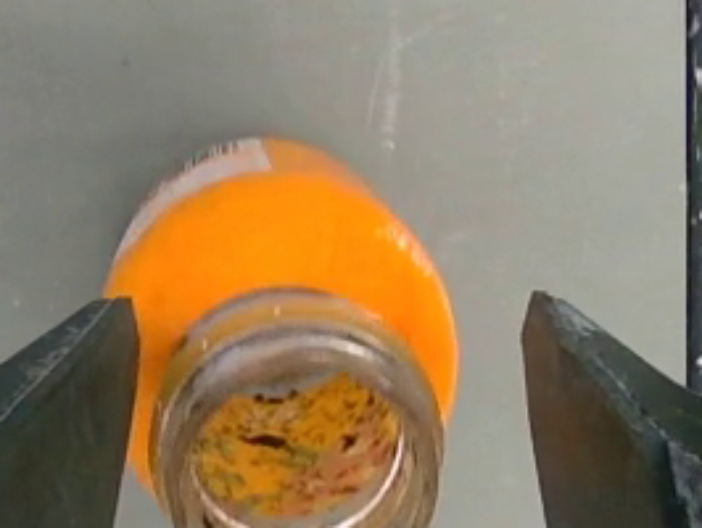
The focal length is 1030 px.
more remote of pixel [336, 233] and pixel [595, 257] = pixel [595, 257]
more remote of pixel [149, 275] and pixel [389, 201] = pixel [389, 201]
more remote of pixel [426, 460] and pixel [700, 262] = pixel [700, 262]
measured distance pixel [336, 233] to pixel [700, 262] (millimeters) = 130
